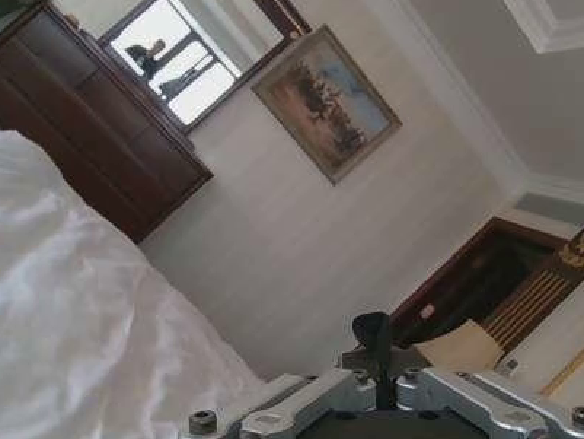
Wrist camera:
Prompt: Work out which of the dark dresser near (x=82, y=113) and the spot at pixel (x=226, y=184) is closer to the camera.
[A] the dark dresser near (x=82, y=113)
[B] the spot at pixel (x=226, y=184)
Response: A

